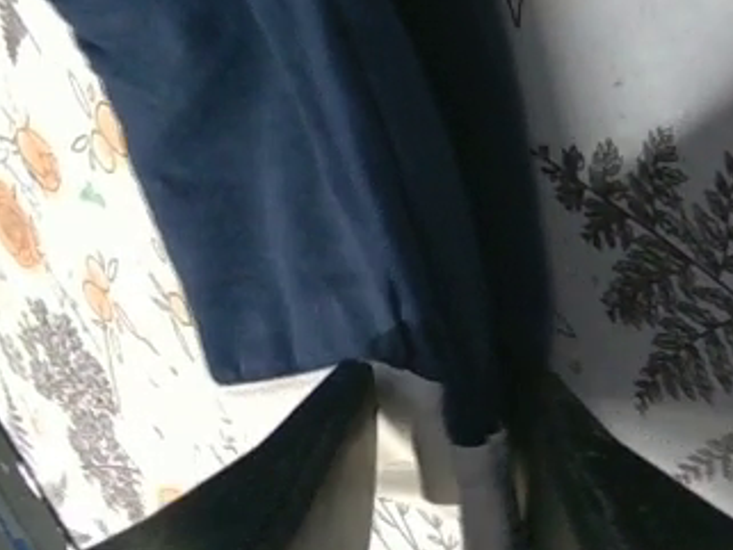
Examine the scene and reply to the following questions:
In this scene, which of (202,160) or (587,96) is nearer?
(587,96)

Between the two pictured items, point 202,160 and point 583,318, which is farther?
point 202,160

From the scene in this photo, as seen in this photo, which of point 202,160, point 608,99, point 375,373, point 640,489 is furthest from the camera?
point 202,160

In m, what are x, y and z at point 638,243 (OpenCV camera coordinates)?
(0.036, -0.004, 0.127)

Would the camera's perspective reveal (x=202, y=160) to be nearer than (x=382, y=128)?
No

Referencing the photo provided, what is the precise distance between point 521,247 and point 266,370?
5.9cm

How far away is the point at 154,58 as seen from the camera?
0.161m

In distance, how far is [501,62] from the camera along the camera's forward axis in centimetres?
13.1

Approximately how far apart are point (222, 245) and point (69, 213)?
0.096 meters

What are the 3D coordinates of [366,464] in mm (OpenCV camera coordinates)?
(0, 24, 128)

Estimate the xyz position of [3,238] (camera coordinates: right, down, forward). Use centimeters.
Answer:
(-10.4, -1.1, 29.4)

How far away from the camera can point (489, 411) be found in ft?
0.453

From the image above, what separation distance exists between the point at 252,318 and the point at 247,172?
0.027 metres

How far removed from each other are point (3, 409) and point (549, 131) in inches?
11.44

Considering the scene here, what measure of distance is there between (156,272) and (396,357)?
104mm

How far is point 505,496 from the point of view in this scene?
0.465ft

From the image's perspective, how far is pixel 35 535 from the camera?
41.1 centimetres

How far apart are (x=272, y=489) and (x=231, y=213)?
0.081m

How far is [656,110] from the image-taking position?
0.382ft

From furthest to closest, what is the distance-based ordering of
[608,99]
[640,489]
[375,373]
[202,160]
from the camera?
[202,160] > [375,373] > [608,99] > [640,489]

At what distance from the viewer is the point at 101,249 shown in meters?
0.249

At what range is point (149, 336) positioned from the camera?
0.250 m

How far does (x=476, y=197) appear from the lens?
14.5cm
